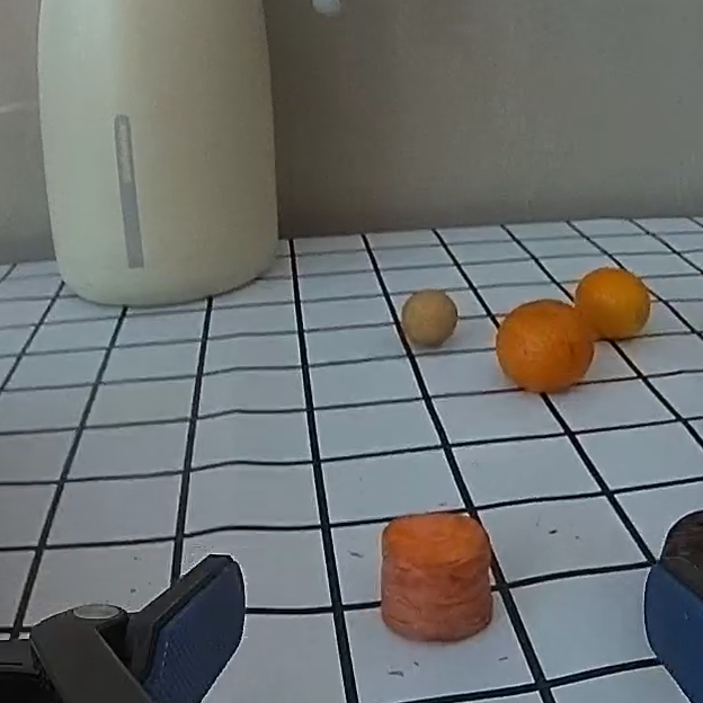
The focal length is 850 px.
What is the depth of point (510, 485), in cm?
28.3
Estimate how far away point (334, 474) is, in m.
0.29
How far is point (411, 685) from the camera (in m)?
0.20
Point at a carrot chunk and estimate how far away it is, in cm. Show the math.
Pixel: (435, 577)
Opposite edges: (436, 513), (436, 642)
Size in the image = 642 − 513 = 129 px
Actual size ≈ 3.4 cm
Depth = focal length × actual size / size in the image = 850 × 3.4 / 129 = 22.4 cm
